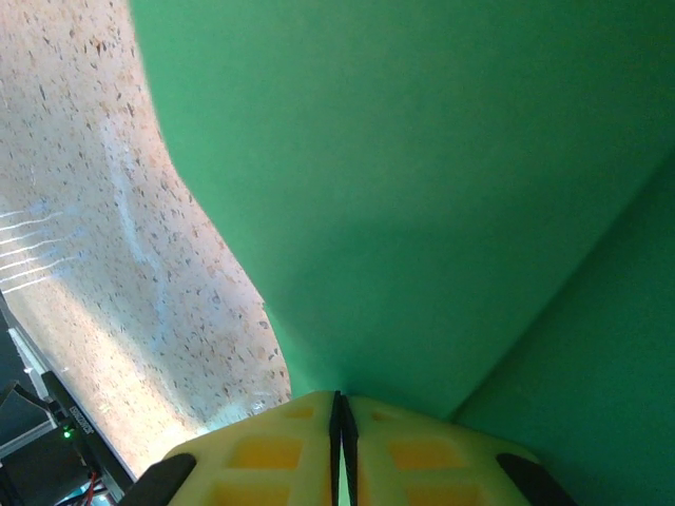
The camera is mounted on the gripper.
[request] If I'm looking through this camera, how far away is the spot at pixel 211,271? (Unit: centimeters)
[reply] About 11.5 centimeters from the camera.
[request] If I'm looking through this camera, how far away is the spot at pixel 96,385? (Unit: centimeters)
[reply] About 30.2 centimeters from the camera.
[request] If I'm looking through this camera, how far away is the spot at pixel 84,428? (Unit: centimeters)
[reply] About 39.1 centimeters from the camera.
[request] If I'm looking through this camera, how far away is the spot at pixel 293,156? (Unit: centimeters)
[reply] About 7.6 centimeters from the camera.
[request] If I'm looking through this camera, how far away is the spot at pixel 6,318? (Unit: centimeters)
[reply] About 54.6 centimeters from the camera.
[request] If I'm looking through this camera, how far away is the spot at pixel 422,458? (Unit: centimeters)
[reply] About 6.8 centimeters from the camera.
